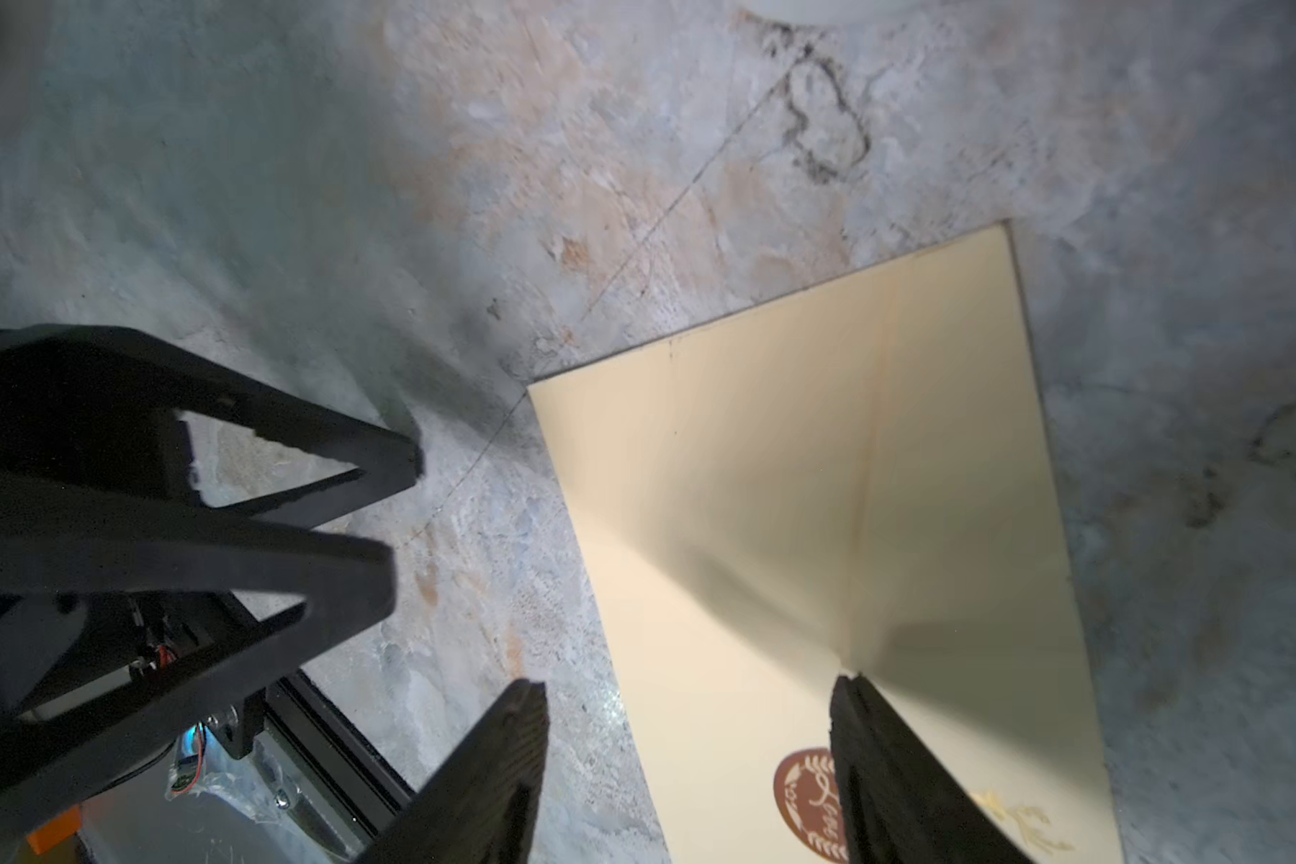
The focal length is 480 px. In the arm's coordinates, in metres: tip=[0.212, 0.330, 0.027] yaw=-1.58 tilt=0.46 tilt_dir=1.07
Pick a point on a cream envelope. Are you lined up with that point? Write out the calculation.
Cream envelope: at (803, 463)
Where the gripper would land: (723, 627)
Gap right in the picture ≈ 0.016 m
Gap up in the picture ≈ 0.041 m
Picture right, in the arm's axes = (cos(yaw), sin(yaw)) = (cos(-1.58), sin(-1.58)) = (-0.009, -1.000)
Picture up, in the arm's axes = (-sin(yaw), cos(yaw)) = (1.000, -0.009)
Move = gap right × picture right + gap up × picture up = 0.016 × (-0.009, -1.000) + 0.041 × (1.000, -0.009) = (0.041, -0.016) m
Goal = tip + move = (0.212, 0.330) + (0.041, -0.016) = (0.253, 0.314) m
Distance to move = √(0.041² + (-0.016)²) = 0.044 m
Lined up (within 0.02 m)? 0.044 ≥ 0.02, so no
